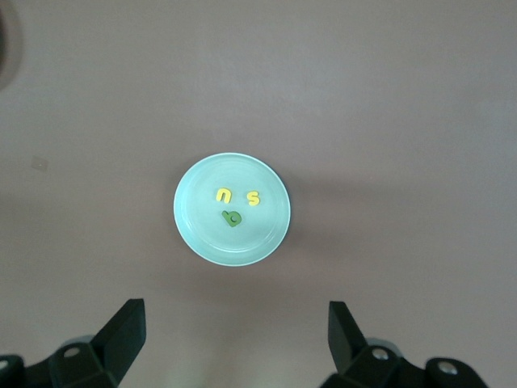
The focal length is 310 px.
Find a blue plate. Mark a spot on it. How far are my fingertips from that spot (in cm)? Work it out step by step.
Where the fingertips would meet: at (239, 309), depth ~ 16.4 cm
Blue plate: at (232, 208), depth ~ 54.7 cm
Forward = object depth - fingertip depth = 54.7 - 16.4 = 38.3 cm
Right of the fingertips ~ -3.9 cm
Down from the fingertips ~ -3.7 cm
Total distance = sqrt(forward**2 + right**2 + down**2) = sqrt(38.3**2 + (-3.9)**2 + (-3.7)**2) = 38.7 cm
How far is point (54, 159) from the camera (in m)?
0.554
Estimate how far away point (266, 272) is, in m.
0.573
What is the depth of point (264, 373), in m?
0.621
